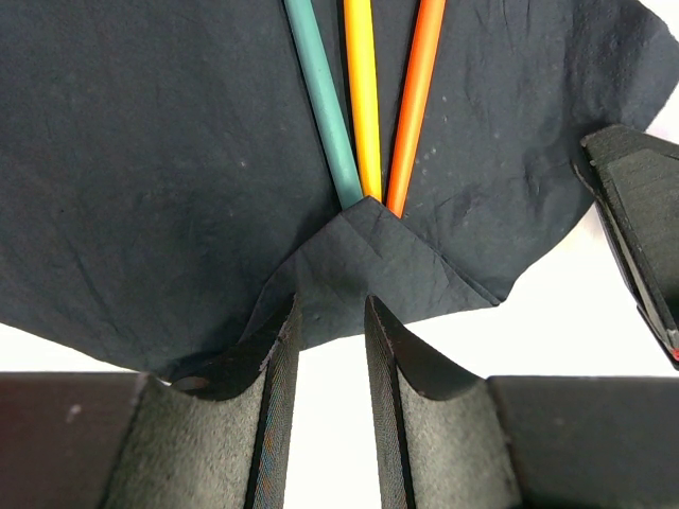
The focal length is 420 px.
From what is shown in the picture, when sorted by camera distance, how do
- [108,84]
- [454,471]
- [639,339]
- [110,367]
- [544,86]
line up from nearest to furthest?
[454,471]
[108,84]
[110,367]
[544,86]
[639,339]

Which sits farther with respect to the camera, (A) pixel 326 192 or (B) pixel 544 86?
(B) pixel 544 86

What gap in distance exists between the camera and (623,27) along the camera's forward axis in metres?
0.164

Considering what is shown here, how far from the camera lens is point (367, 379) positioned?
17.9 cm

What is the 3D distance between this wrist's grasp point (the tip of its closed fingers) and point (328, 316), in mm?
9

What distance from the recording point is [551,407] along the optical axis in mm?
33

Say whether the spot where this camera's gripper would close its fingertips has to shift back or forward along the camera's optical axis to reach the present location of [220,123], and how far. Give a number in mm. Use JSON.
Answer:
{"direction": "back", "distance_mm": 30}

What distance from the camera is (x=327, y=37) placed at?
123 millimetres

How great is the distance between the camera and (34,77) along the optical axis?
9.8cm

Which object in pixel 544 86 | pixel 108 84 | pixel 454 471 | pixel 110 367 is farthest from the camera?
pixel 544 86

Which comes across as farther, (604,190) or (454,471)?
(604,190)

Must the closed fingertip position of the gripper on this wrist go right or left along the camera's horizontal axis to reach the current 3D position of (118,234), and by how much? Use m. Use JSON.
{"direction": "left", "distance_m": 0.060}

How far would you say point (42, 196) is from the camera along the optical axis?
0.107 m

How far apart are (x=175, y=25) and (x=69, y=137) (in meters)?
0.039

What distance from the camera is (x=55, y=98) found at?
10.2cm

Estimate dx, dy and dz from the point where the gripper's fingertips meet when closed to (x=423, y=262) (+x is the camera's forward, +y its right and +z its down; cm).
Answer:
(1.2, 3.6, -1.6)

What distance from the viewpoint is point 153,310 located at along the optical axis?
130 millimetres

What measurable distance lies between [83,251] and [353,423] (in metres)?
0.129

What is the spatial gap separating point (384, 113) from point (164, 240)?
81 mm

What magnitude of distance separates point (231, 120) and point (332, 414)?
0.409 feet

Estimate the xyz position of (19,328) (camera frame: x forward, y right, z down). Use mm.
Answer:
(117, -91, 20)

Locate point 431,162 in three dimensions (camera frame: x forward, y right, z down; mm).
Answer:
(151, 33, -34)

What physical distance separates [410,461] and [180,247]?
9.4 cm

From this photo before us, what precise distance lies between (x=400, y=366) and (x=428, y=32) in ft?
0.335

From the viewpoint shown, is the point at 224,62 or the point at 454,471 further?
the point at 224,62

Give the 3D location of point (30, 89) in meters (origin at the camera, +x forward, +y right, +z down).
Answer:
(0.099, -0.075, -0.040)

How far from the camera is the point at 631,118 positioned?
18.2cm
